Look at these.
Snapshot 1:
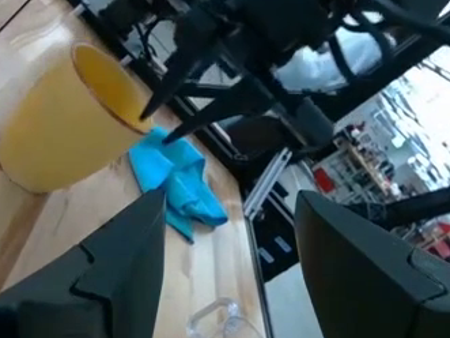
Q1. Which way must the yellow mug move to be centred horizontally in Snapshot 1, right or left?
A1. Right.

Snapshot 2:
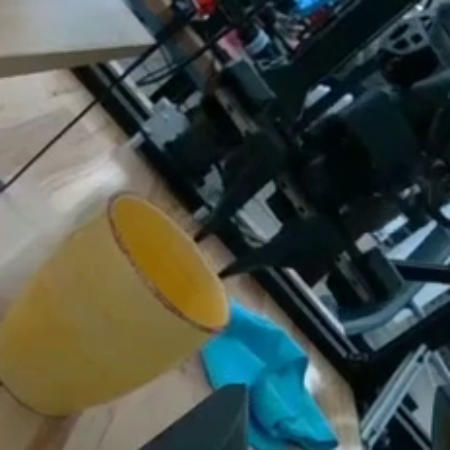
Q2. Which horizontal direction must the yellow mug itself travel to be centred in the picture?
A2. Right.

